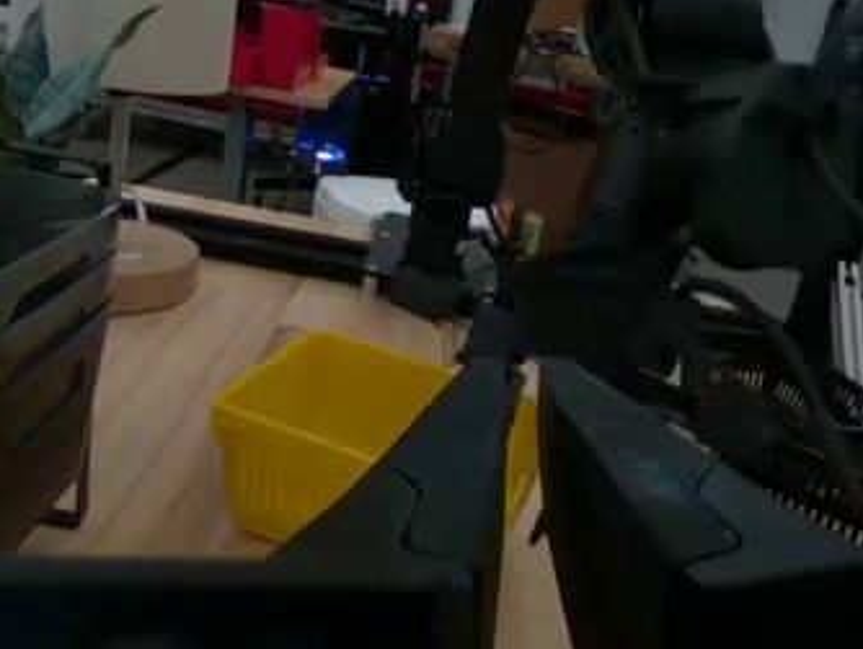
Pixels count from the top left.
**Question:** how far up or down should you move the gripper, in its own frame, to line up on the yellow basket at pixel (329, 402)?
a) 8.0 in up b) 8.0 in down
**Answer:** b

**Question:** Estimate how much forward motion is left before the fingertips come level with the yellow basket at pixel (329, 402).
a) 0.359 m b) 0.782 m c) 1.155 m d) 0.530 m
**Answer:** a

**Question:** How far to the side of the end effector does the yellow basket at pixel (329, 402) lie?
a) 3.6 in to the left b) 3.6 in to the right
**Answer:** a

